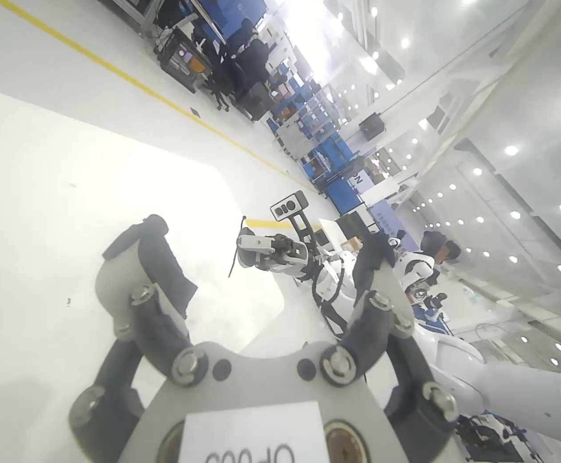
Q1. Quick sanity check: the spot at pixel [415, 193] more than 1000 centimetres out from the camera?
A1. no

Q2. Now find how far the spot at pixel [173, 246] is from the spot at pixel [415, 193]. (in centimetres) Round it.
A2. 708

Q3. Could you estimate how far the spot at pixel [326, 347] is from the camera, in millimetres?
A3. 64

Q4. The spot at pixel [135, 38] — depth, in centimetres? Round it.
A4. 210

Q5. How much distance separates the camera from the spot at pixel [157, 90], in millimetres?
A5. 1953

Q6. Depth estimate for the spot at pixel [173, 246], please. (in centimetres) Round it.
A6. 43

